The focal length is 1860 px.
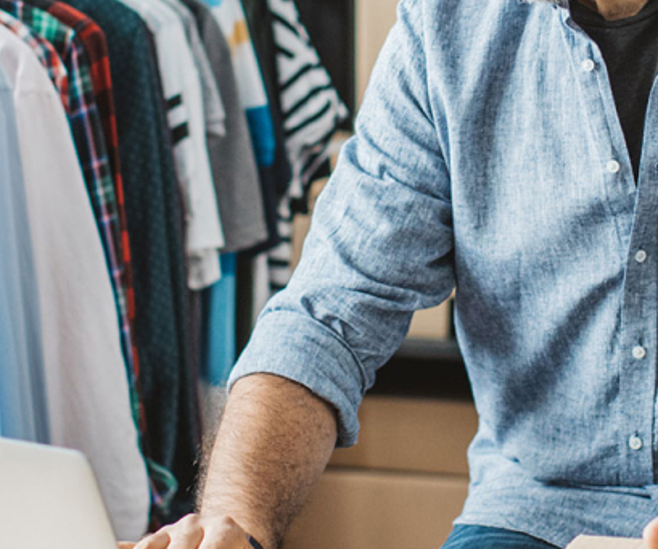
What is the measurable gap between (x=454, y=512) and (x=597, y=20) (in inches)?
48.6

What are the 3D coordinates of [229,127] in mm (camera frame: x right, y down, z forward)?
(-138, -202, 2577)

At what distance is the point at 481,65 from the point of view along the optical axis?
1740 mm

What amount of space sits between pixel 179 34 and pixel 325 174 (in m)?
0.47

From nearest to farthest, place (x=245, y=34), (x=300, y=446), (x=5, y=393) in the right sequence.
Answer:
(x=300, y=446) < (x=5, y=393) < (x=245, y=34)

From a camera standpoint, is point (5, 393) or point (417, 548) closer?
point (5, 393)

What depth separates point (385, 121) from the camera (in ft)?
5.89

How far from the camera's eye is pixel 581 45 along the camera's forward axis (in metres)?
1.70

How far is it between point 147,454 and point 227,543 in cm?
110

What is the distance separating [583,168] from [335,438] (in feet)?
1.09

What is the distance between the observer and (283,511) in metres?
1.54

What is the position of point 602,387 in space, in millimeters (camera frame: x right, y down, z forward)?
(252, 104, 1712)

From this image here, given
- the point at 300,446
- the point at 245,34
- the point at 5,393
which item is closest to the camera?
the point at 300,446

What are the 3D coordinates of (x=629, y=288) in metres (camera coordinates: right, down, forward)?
(0.27, 0.01, 1.68)

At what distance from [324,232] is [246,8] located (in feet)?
3.01

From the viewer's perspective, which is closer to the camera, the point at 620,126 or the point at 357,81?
the point at 620,126

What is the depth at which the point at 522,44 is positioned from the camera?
174 cm

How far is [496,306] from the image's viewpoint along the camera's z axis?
69.4 inches

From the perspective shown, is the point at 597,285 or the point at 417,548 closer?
the point at 597,285

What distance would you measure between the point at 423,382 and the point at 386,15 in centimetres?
62

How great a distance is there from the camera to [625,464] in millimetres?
1710

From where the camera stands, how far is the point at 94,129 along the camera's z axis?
7.45ft

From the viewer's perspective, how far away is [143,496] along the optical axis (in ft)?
7.30
